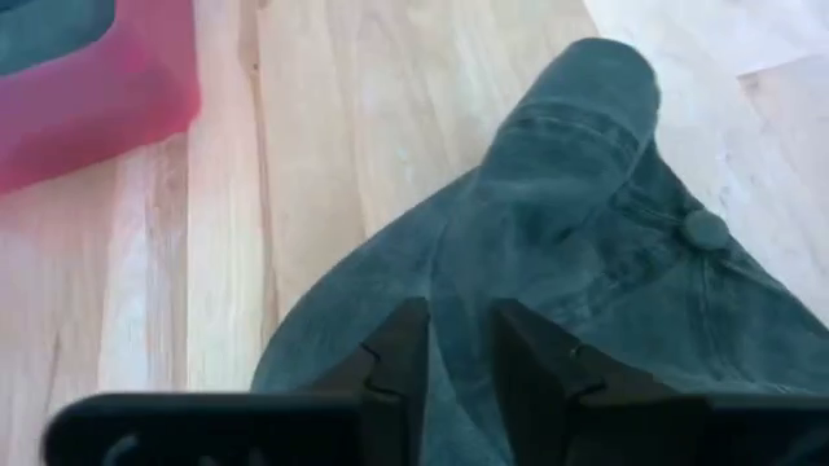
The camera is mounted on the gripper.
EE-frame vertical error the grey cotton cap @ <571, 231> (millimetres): up by 3
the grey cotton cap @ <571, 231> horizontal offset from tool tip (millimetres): right by 47
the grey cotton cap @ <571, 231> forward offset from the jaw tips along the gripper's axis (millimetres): 48
